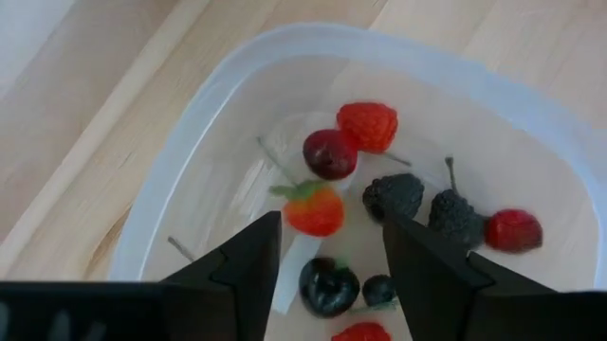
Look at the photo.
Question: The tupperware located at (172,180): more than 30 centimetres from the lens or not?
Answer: No

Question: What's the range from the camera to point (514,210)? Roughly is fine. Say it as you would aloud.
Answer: Fourteen centimetres

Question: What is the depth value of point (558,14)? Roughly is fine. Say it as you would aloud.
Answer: Sixteen centimetres

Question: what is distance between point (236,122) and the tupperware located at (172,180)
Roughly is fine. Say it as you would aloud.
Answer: Four centimetres

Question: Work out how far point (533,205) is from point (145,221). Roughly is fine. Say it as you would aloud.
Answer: Nineteen centimetres

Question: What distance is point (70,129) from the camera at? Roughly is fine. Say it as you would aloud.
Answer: Fifteen centimetres

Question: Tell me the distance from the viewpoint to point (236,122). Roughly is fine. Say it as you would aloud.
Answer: Fifteen centimetres

